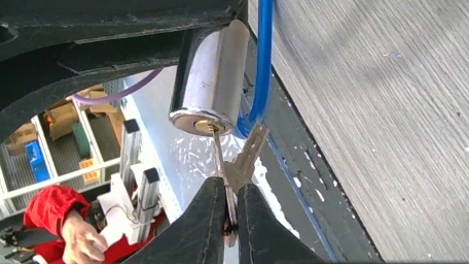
Prompt: Grasp planning: width of the chrome cylinder near <211, 72>? Use a full sentence.
Response: The width of the chrome cylinder near <211, 72> is 24 mm.

Prompt: Estimate depth: the chrome cylinder near <211, 72>. Use a full sentence.
Response: The chrome cylinder near <211, 72> sits 158 mm from the camera.

Prompt: how big is the chrome cylinder near <211, 72> lengthwise
Use a full sentence.
Response: The estimate for the length of the chrome cylinder near <211, 72> is 39 mm.

